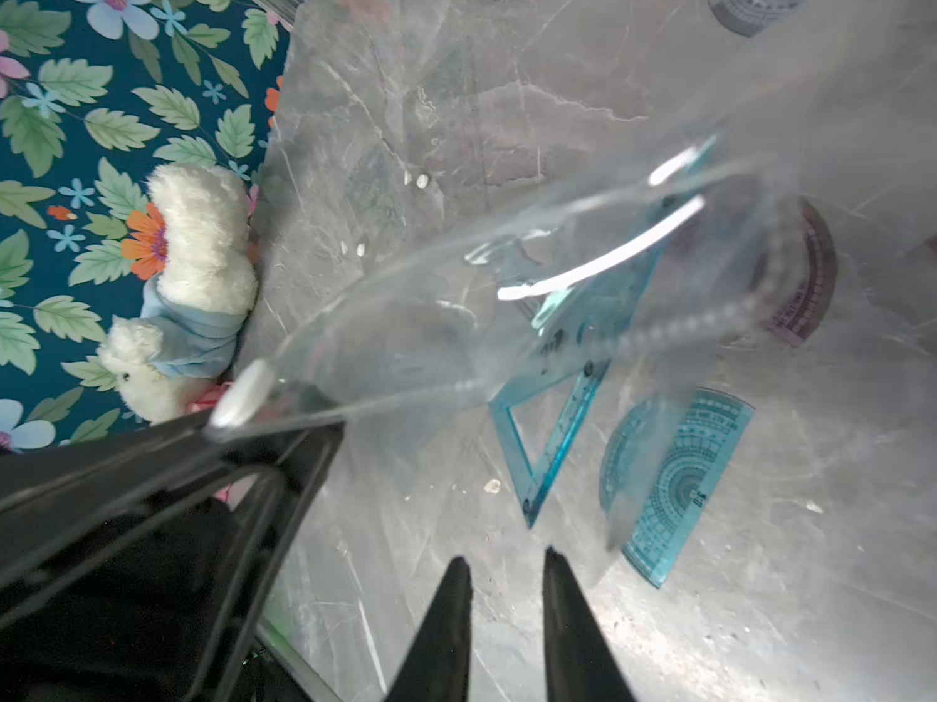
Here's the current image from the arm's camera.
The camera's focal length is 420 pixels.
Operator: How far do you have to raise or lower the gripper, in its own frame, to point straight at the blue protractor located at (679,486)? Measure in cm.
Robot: 7.4 centimetres down
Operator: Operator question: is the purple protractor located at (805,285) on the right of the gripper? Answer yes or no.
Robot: yes
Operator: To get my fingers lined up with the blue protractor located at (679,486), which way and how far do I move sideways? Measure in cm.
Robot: 9.4 centimetres to the right
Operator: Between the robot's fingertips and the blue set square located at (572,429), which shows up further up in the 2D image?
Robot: the blue set square located at (572,429)
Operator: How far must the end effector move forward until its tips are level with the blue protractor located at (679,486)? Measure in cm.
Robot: 10.2 centimetres
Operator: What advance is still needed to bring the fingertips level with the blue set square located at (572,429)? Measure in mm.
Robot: 140 millimetres
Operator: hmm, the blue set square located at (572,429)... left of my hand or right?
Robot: right
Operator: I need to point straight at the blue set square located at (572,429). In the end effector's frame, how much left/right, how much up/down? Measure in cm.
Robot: 4.5 centimetres to the right / 6.9 centimetres down
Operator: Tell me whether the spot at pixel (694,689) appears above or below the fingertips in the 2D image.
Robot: below
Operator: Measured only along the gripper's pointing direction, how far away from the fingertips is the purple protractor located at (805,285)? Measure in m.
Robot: 0.129 metres
